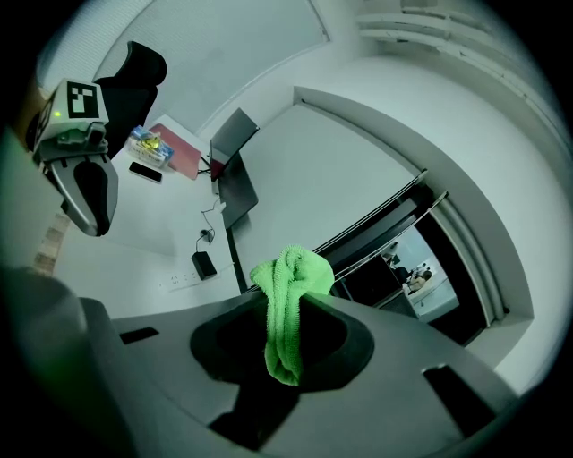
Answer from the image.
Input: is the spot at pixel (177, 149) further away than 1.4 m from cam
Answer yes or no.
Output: No.
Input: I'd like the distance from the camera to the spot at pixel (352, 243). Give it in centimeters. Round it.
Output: The depth is 63 cm.
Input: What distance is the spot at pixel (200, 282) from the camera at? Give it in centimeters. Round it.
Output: Roughly 38 cm.
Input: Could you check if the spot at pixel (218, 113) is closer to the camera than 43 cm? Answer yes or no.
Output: No.
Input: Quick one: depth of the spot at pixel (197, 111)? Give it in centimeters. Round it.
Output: Roughly 85 cm from the viewpoint.
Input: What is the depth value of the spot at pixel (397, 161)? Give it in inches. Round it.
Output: 21 in from the camera.
